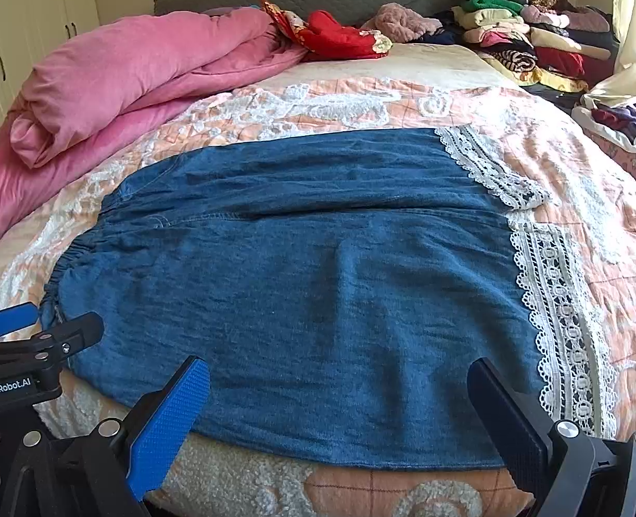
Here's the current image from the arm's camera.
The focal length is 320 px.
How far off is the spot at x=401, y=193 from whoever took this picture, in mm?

Roughly 279 mm

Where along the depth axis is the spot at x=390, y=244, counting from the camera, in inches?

Roughly 10 in

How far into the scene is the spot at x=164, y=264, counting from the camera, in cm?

Roughly 26 cm

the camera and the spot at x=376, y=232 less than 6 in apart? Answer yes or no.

No

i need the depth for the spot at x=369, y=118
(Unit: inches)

Roughly 18 in

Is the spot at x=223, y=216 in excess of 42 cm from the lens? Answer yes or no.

No

